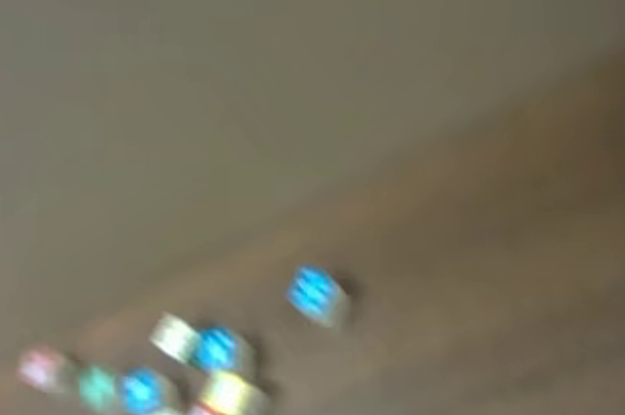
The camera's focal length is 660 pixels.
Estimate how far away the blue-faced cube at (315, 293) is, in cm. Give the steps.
True size ≈ 5.2 cm
Edge pixels: (294, 281), (347, 312)
Size in pixels = √((347 − 294)² + (312 − 281)²) = 61 px
Distance from the camera = focal length × true size / size in pixels = 660 × 5.2 / 61 = 56.3 cm
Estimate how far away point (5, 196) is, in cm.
53.5
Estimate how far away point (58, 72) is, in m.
0.455
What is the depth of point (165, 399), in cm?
57.3
